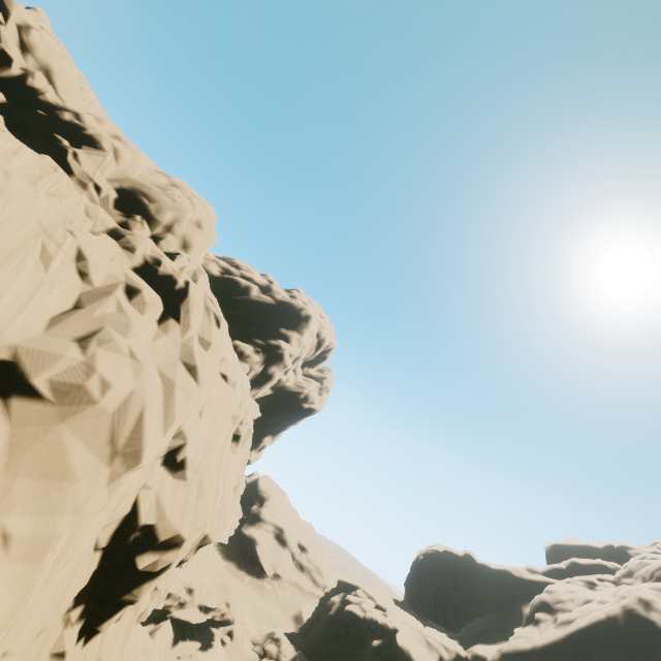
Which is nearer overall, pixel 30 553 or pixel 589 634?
pixel 30 553

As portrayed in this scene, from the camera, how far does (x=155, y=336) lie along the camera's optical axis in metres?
13.6

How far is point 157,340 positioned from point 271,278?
1238 inches

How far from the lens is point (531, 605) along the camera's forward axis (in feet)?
146

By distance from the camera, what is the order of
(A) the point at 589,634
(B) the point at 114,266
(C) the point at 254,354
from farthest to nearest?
(A) the point at 589,634 > (C) the point at 254,354 > (B) the point at 114,266

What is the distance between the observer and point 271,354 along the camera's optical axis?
3547cm

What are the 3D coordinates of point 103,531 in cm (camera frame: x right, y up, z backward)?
(-740, -656, -1079)

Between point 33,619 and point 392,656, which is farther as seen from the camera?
point 392,656

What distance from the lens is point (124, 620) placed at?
516 inches

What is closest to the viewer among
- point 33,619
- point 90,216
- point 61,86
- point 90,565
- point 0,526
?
point 0,526

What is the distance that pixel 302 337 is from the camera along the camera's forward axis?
39531 millimetres

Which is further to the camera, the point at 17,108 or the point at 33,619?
the point at 17,108

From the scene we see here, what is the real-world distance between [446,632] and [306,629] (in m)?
21.6

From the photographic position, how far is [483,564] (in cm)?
5534

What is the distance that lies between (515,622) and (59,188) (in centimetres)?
6638

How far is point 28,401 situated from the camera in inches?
354

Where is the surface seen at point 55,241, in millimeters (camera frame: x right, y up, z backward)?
(-10384, 3370, -12469)

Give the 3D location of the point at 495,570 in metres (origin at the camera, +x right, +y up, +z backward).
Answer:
(26.56, -38.71, -53.28)

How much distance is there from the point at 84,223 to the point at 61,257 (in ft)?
14.1

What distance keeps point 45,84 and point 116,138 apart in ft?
15.4

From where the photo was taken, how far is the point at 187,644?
151 ft

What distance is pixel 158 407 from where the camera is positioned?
11.6 metres

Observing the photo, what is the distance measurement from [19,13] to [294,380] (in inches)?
1545
